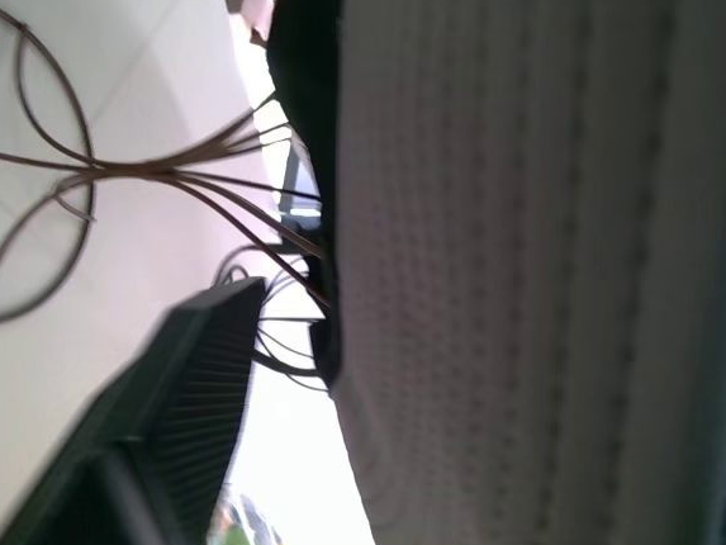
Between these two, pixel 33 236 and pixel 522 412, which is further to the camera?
pixel 33 236

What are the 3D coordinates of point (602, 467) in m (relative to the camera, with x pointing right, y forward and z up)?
(0.021, 0.044, -0.017)

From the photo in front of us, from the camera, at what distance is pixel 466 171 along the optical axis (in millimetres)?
54

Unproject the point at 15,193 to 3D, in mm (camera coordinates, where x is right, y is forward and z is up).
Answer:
(-213, 302, 49)

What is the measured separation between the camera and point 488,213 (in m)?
0.052

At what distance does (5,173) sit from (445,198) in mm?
329

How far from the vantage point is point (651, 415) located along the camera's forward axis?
4.0 cm

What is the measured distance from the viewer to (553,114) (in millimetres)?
42

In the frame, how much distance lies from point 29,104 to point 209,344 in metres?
0.326

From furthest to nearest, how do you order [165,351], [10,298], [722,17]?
[10,298]
[165,351]
[722,17]

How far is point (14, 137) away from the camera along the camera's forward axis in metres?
0.300

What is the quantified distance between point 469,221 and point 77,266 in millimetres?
380

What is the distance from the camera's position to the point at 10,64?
0.298 meters

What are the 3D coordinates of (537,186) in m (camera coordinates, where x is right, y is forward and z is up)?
(0.016, 0.046, 0.008)

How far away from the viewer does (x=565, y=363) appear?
4.4 centimetres

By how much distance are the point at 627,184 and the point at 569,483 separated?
0.028 metres

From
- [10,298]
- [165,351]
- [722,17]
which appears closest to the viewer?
[722,17]

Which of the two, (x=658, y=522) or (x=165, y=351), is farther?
(x=165, y=351)

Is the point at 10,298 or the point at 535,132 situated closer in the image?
the point at 535,132

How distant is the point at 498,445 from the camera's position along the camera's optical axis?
5.5 centimetres

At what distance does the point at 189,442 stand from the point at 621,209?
0.193 feet

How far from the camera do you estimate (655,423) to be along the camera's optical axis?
0.132 feet
